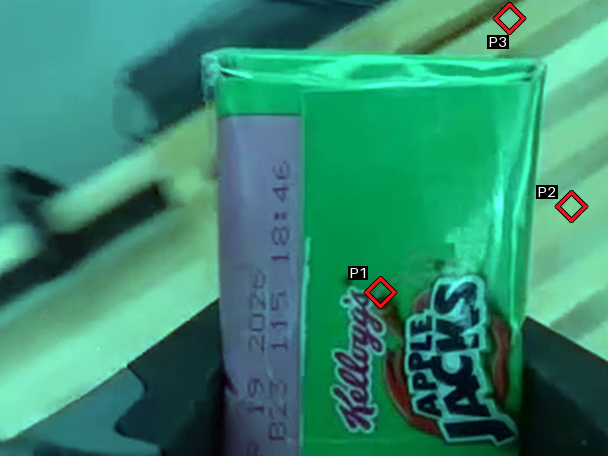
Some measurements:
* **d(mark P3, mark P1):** 23.6 cm.
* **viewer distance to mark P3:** 27.3 cm.
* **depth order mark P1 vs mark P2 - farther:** Mark P2.
